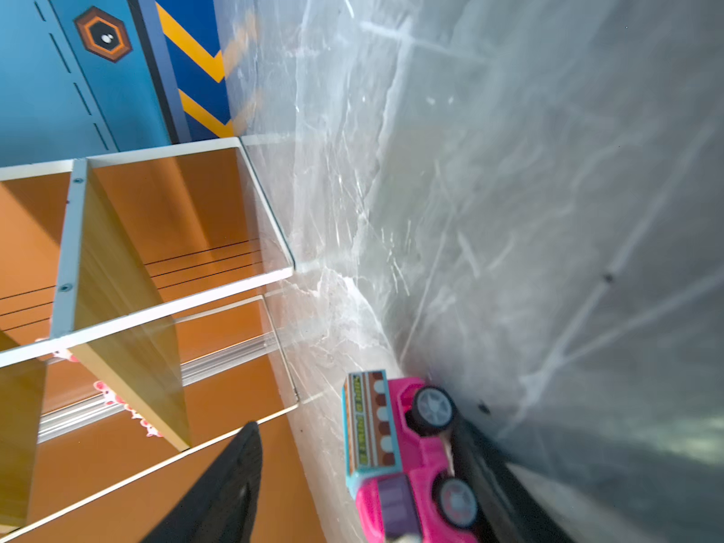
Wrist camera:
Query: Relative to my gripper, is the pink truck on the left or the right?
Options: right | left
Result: right
